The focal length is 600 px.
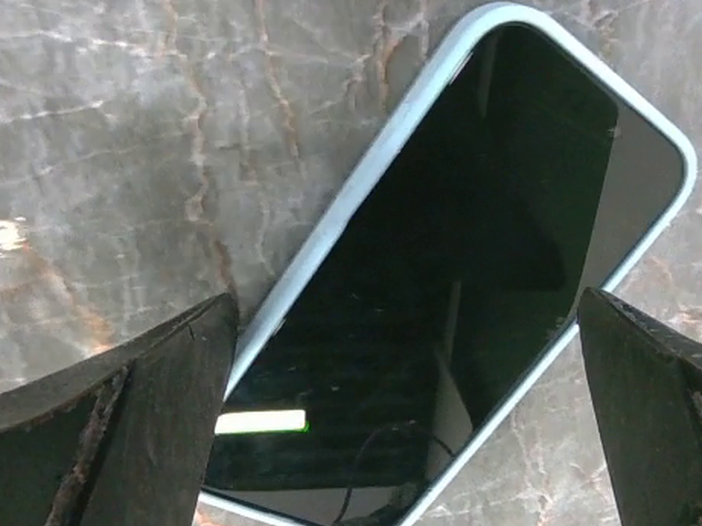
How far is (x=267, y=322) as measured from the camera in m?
0.155

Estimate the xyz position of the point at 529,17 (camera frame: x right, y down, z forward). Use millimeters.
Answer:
(40, -55, 127)

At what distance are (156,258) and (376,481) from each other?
0.306 ft

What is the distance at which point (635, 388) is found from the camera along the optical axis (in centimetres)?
10.8

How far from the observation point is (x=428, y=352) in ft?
0.540

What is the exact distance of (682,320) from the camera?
0.180m

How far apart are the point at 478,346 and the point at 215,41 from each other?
0.103 meters

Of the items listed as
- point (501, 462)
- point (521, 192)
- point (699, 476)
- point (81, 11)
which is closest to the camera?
point (699, 476)

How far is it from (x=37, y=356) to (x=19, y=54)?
73 millimetres

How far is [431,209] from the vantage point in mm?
145

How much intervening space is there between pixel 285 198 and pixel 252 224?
0.034 ft

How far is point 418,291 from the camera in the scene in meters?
0.155

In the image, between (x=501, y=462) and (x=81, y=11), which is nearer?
(x=81, y=11)

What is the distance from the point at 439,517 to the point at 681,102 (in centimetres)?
15.1

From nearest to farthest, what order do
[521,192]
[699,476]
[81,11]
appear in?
[699,476] → [81,11] → [521,192]

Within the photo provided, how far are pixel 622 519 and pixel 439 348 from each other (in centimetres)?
6.2

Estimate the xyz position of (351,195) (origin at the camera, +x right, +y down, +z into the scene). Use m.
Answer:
(0.000, -0.016, 0.142)

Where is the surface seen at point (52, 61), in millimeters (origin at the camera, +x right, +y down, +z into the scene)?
(-61, -41, 126)

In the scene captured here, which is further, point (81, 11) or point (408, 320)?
point (408, 320)

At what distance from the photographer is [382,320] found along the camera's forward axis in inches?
6.21

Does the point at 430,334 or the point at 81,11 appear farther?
the point at 430,334

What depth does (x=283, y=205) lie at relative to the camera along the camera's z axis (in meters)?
0.146

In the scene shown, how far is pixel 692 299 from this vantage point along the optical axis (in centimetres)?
17.7
